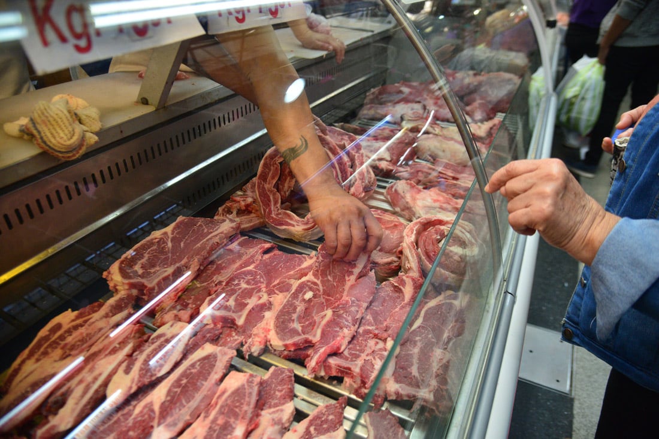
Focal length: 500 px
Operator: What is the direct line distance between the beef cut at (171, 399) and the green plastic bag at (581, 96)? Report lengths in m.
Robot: ~1.90 m.
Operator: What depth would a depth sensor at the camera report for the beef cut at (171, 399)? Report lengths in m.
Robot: ~0.68 m.
